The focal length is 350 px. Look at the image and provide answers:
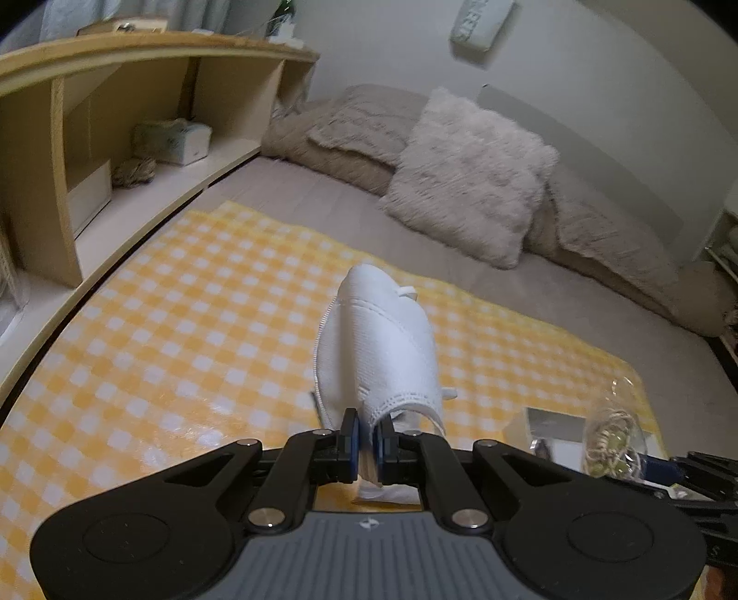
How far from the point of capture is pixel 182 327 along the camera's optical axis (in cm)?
35.0

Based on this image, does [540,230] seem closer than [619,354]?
No

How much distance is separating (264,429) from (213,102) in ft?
2.91

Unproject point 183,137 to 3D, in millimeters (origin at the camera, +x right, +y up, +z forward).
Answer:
(-372, 395, 538)

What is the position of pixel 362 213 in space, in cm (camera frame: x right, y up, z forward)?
(-1.3, 26.8, 73.2)

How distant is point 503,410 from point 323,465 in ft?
1.38

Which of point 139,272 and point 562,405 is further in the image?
point 562,405

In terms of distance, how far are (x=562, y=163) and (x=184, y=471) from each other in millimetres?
1410

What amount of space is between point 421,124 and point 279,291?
558 millimetres

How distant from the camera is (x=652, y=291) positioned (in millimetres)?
911

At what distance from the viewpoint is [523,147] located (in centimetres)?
66.9

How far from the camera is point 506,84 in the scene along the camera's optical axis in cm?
88.2

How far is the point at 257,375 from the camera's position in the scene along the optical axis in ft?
1.15

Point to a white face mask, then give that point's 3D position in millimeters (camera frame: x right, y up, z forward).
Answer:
(378, 351), at (4, -7, 129)

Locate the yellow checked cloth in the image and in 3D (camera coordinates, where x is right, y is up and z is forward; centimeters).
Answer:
(185,300), at (-22.4, 4.1, 37.8)

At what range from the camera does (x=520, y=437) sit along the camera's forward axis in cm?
37.2

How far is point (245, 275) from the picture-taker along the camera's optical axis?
0.45 metres

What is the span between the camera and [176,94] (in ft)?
2.08

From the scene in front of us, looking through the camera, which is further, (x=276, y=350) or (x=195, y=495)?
(x=276, y=350)
